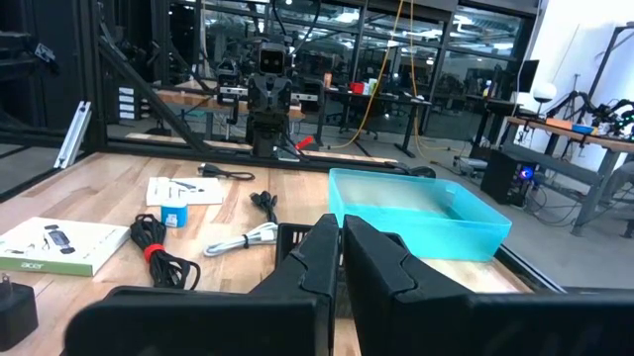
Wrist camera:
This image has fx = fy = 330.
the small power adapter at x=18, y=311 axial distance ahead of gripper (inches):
4
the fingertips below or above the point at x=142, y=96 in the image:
below
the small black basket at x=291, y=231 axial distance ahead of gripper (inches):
10
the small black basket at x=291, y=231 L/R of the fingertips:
left
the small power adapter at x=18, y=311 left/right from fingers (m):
left by 0.25
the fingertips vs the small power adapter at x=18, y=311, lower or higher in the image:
higher
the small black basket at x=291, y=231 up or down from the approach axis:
down
